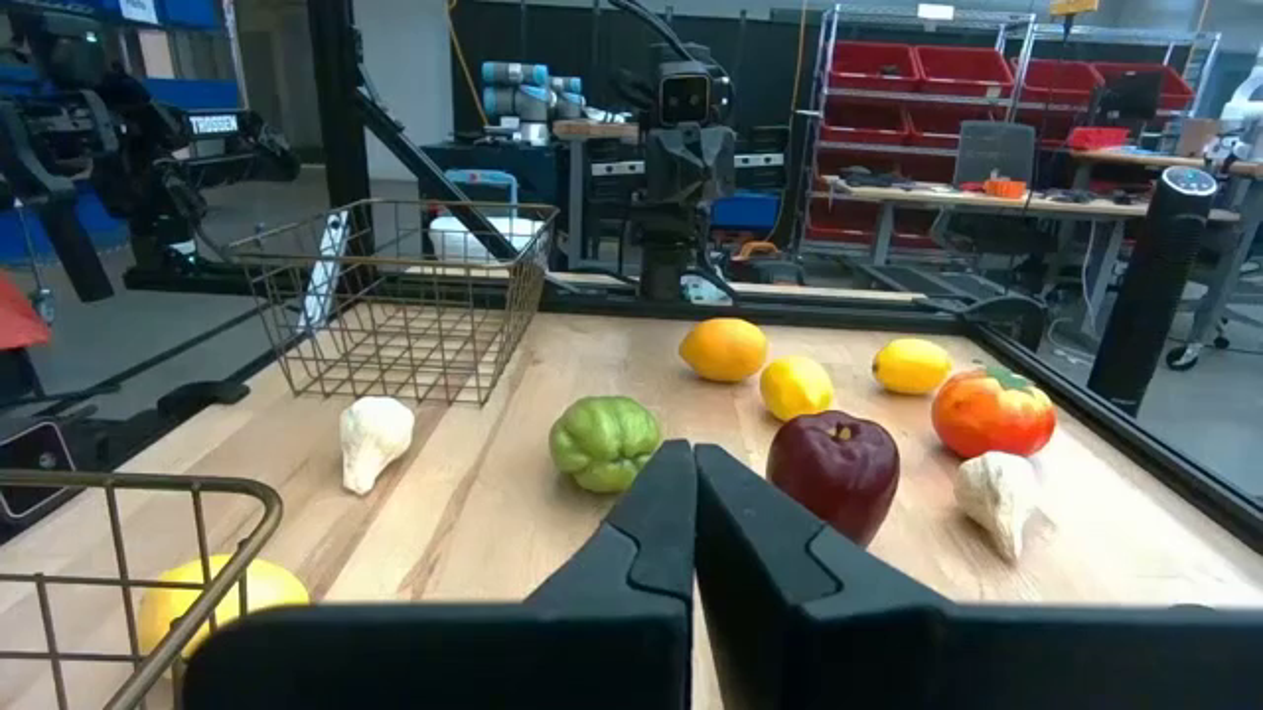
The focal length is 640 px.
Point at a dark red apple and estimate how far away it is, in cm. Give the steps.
Pixel: (835, 452)
Edge pixels: (784, 425), (890, 501)
Apparent size = sqrt((890 - 784)**2 + (501 - 425)**2) = 130 px
True size ~ 6.6 cm
Depth = focal length * true size / apparent size = 640 * 6.6 / 130 = 32.5 cm
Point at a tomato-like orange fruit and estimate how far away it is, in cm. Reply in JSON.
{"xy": [993, 413], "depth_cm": 45.1}
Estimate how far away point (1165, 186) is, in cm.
167.6
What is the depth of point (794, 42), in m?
3.869
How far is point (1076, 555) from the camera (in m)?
0.381
